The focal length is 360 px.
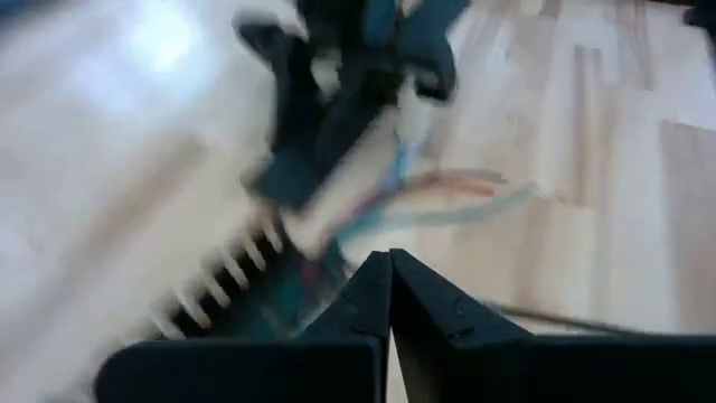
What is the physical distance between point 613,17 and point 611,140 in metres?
0.236

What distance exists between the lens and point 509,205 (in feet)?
0.880

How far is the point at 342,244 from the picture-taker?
260 mm

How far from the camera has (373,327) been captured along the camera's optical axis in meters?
0.062

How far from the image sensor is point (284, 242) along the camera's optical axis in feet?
0.855

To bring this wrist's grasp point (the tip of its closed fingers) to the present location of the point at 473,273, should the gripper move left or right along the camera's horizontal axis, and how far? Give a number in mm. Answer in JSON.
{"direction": "right", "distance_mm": 64}

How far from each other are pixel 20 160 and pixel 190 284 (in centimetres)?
21.6

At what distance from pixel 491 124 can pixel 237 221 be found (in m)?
0.231

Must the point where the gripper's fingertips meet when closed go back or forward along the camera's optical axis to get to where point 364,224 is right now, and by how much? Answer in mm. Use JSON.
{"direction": "forward", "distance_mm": 159}

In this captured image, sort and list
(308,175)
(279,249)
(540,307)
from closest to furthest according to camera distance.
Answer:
(540,307) → (279,249) → (308,175)

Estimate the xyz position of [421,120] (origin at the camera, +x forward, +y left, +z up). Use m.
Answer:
(0.300, -0.050, 0.070)

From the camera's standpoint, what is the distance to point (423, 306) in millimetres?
72

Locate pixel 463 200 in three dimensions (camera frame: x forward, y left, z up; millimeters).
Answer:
(273, -77, 3)

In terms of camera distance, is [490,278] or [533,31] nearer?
[490,278]

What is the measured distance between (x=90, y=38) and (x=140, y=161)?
0.234 m

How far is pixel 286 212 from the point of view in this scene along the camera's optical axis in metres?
0.277

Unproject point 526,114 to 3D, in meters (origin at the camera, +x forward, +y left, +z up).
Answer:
(0.328, -0.151, 0.082)

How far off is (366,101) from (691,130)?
0.961 feet

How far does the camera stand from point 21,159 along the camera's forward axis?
1.033ft

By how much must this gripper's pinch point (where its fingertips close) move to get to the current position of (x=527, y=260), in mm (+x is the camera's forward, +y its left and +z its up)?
(132, -101, -18)

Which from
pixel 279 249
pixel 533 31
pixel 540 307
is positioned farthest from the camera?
pixel 533 31

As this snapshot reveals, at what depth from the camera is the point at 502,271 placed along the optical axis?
237 millimetres

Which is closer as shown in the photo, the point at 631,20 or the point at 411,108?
the point at 411,108

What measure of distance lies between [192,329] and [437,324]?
207 millimetres

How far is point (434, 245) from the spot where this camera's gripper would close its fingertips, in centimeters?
14.8

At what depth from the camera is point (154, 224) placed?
0.913ft

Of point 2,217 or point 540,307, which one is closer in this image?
point 540,307
